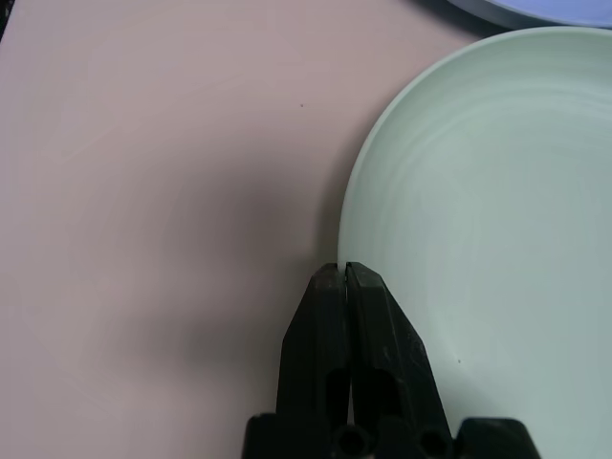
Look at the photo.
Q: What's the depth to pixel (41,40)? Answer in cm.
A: 16 cm.
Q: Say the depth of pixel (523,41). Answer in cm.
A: 14 cm.
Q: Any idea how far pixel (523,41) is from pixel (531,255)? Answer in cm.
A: 8 cm.
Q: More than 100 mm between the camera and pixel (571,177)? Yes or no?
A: Yes.
